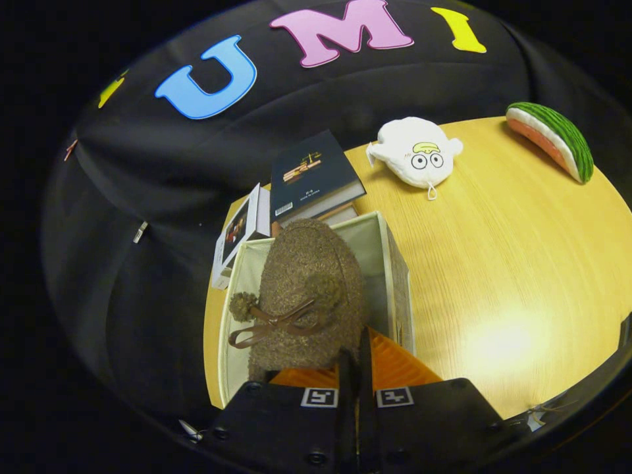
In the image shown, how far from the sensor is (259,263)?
307 mm

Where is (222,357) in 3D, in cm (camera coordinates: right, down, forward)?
(-12.5, 16.4, 20.8)

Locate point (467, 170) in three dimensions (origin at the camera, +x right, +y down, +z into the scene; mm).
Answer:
(317, -172, 363)

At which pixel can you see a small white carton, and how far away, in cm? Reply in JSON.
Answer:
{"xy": [239, 230], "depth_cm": 48.2}

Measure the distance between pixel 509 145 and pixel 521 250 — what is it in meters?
0.35

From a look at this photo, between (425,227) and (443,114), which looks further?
(443,114)

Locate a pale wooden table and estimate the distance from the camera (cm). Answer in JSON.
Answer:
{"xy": [509, 263], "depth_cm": 23.0}

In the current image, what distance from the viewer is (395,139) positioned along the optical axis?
36.5cm

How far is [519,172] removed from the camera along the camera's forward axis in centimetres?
28.7

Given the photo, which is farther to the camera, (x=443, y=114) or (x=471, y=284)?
(x=443, y=114)

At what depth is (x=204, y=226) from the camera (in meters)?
0.94

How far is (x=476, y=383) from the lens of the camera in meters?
0.17

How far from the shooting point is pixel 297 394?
0.204 feet

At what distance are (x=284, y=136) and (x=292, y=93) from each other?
0.18 m

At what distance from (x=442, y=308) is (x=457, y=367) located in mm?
109

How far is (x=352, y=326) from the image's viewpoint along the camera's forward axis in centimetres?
11.7

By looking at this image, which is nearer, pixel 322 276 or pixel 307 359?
pixel 307 359

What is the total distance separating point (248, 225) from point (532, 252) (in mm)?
538

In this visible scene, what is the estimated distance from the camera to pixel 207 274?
103.6 centimetres

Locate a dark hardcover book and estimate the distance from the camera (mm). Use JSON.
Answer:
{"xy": [312, 174], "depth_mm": 389}
